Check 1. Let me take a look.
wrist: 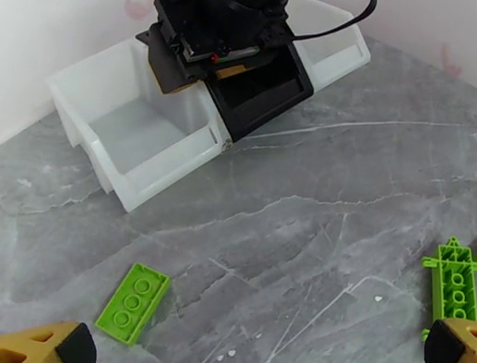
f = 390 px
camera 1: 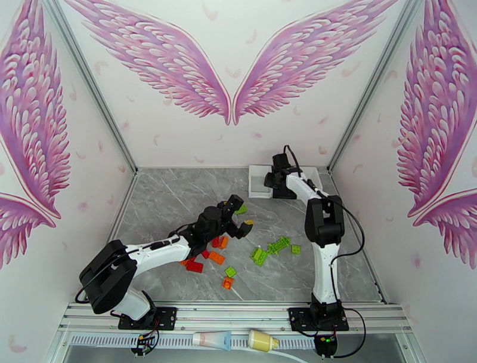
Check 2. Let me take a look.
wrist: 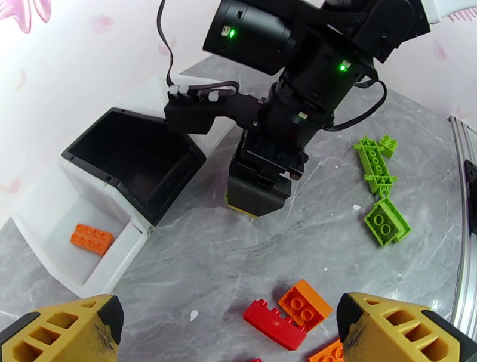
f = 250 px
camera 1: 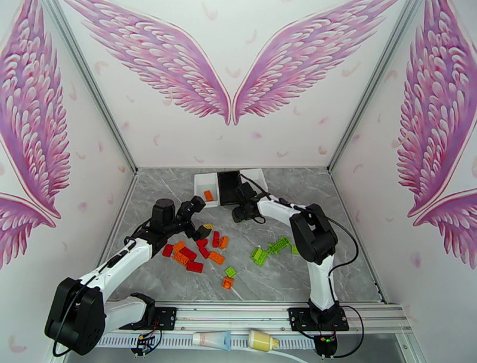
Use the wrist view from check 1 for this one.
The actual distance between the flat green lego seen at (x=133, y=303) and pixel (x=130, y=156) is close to 17cm.
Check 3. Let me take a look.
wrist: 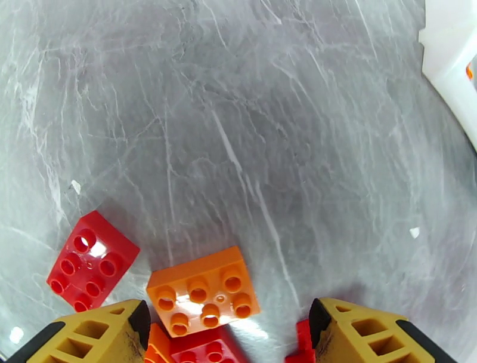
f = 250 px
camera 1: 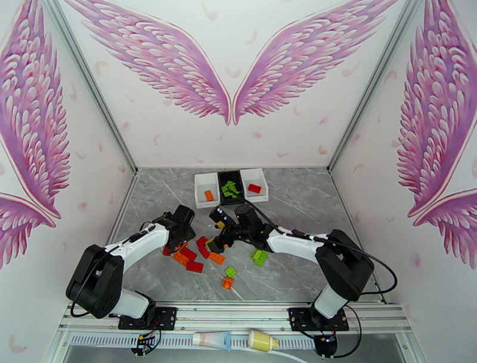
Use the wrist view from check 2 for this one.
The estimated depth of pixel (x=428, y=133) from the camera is 42cm.
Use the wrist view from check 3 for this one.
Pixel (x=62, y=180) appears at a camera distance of 11cm.
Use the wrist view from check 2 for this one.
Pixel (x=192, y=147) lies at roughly 33cm from the camera.
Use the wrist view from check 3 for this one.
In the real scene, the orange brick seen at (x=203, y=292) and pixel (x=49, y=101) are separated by 13cm, point to point.
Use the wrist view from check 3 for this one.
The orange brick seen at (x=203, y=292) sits 11cm from the camera.
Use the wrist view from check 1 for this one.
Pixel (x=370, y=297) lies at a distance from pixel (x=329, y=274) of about 4cm.
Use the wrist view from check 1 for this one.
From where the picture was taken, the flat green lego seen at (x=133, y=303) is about 28cm away.
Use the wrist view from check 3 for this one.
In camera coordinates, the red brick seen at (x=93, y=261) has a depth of 10cm.
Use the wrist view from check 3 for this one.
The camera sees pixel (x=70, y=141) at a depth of 11cm.
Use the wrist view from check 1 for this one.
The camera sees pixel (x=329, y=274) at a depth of 30cm.
